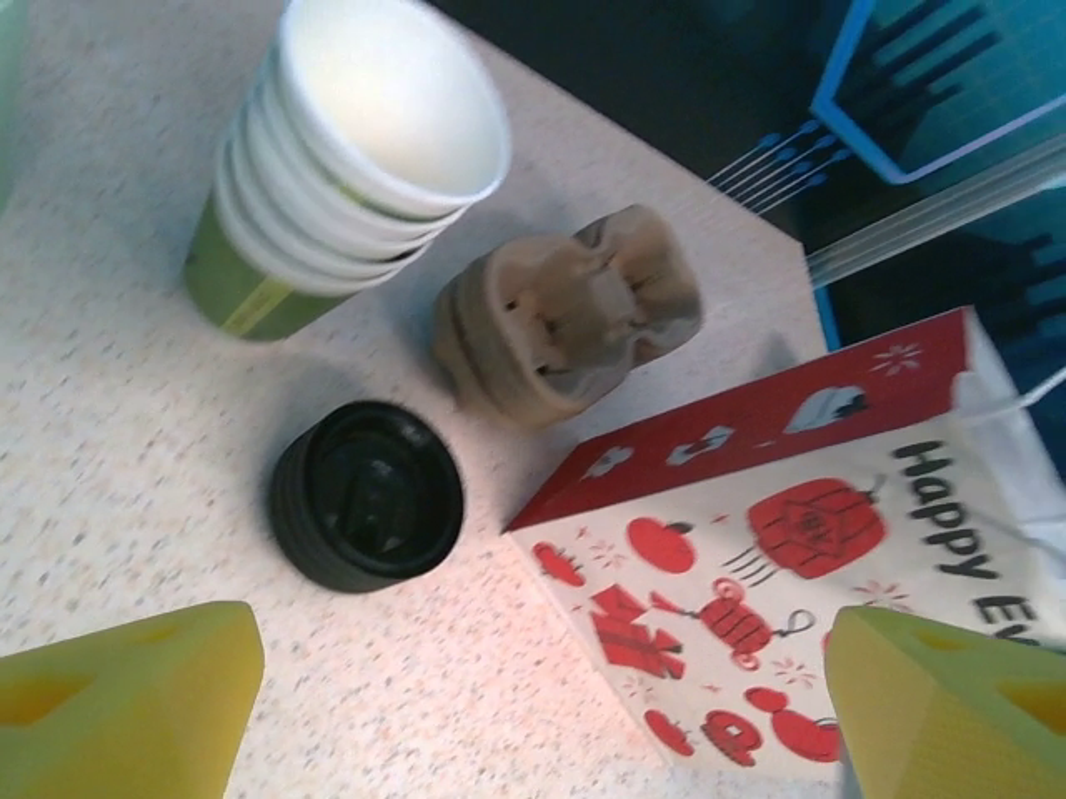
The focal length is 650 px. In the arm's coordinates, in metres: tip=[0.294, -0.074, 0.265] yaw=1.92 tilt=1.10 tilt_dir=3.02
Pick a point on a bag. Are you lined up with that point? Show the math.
Bag: pixel (702, 540)
Going straight down, the gripper lands at: (135, 675)
Error right in the image ≈ 0.214 m
Error up in the image ≈ 0.069 m
Image right, in the arm's axes = (cos(yaw), sin(yaw)) = (cos(1.92), sin(1.92)) = (-0.342, 0.940)
Image up, in the arm's axes = (-sin(yaw), cos(yaw)) = (-0.940, -0.342)
Move = error right * image right + error up * image up = 0.214 * (-0.342, 0.940) + 0.069 * (-0.940, -0.342) = (-0.138, 0.178) m
Goal = tip + move = (0.294, -0.074) + (-0.138, 0.178) = (0.156, 0.104) m
Distance to move = sqrt((-0.138)^2 + 0.178^2) = 0.225 m
Lined up (within 0.02 m)? 0.225 >= 0.02, so no
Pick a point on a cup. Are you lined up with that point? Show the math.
Cup: pixel (393, 107)
Going straight down, the gripper lands at: (135, 675)
Error right in the image ≈ 0.007 m
Error up in the image ≈ 0.198 m
Image right, in the arm's axes = (cos(yaw), sin(yaw)) = (cos(1.92), sin(1.92)) = (-0.342, 0.940)
Image up, in the arm's axes = (-sin(yaw), cos(yaw)) = (-0.940, -0.342)
Move = error right * image right + error up * image up = 0.007 * (-0.342, 0.940) + 0.198 * (-0.940, -0.342) = (-0.189, -0.061) m
Goal = tip + move = (0.294, -0.074) + (-0.189, -0.061) = (0.105, -0.135) m
Distance to move = sqrt((-0.189)^2 + (-0.061)^2) = 0.199 m
Lined up (within 0.02 m)? 0.199 >= 0.02, so no
